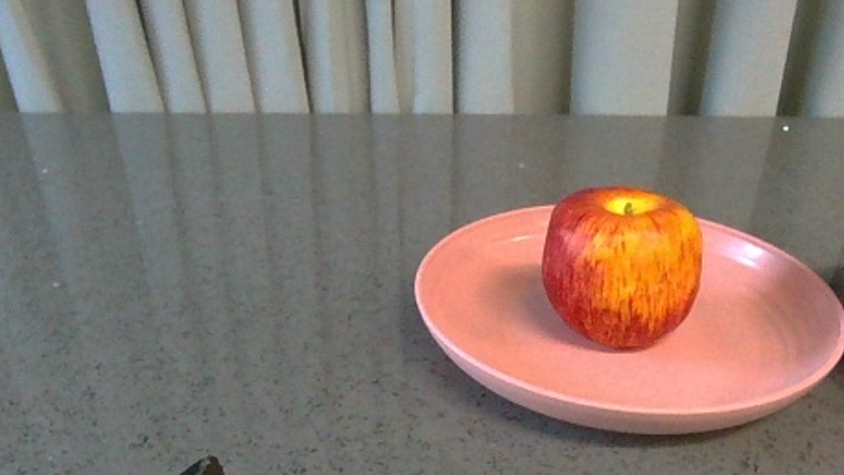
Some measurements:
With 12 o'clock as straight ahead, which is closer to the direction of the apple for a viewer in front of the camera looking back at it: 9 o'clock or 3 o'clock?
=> 9 o'clock
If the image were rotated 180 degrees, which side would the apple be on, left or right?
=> left
